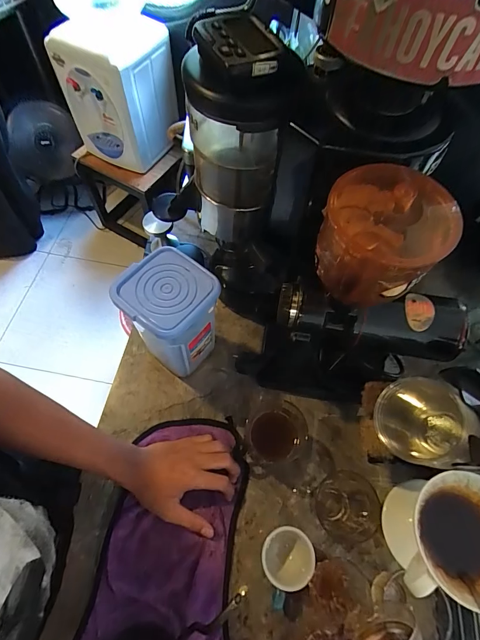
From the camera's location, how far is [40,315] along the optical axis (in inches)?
64.18

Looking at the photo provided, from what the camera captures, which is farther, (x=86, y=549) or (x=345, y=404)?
(x=345, y=404)

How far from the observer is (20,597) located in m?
0.297

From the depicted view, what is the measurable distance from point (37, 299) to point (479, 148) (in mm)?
1772

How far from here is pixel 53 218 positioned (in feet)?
6.001

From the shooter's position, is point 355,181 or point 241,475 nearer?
point 355,181

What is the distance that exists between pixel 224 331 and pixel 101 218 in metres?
1.504

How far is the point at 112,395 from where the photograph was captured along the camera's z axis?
21.36 inches

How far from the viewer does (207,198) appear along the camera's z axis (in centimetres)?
43.1

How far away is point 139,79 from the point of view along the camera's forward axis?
3.548 feet

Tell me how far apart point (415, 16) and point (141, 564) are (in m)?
0.600

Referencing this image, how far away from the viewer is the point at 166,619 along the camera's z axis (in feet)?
1.334

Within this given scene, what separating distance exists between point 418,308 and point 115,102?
1.193 meters

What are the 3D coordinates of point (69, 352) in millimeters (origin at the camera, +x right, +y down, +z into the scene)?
(-780, 151, 1554)

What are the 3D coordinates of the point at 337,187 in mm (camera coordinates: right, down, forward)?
(83, -113, 291)

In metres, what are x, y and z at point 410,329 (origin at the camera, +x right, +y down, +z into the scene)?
(0.196, 0.010, 0.392)

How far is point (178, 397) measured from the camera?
541 mm

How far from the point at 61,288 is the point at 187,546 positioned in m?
1.534

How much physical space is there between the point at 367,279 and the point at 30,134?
1.765 meters

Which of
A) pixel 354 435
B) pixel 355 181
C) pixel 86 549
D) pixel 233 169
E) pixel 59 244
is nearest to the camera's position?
pixel 355 181

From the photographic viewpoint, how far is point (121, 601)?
1.357 ft

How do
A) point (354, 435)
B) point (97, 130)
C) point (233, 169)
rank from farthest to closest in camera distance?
point (97, 130) → point (354, 435) → point (233, 169)

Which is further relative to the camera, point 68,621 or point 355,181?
point 68,621
